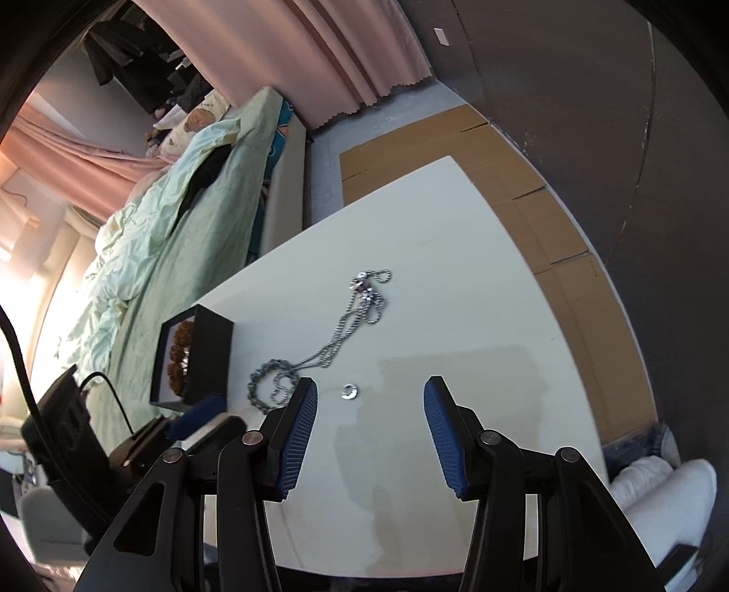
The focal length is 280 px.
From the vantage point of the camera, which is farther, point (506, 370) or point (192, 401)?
point (192, 401)

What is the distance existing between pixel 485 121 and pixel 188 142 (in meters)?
1.702

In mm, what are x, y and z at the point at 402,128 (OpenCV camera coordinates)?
(154, -850, 1085)

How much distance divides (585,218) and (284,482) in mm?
791

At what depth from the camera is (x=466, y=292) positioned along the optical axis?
0.665ft

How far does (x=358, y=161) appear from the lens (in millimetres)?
1109

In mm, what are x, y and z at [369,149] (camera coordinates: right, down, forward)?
(3, -740, 1116)

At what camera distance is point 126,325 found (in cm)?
58.4

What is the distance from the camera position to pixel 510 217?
26.83 inches

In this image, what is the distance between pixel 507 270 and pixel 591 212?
1.844 feet

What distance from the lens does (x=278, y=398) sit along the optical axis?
0.249 m

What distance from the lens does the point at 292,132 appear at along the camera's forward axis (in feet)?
3.611

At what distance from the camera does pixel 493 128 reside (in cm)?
83.9

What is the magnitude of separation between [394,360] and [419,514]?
0.388 ft

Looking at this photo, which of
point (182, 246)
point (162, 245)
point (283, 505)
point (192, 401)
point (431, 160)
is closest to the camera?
point (283, 505)

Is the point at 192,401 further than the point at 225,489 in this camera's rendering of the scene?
Yes

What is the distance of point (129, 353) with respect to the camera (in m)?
0.508

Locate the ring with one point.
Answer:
(349,390)
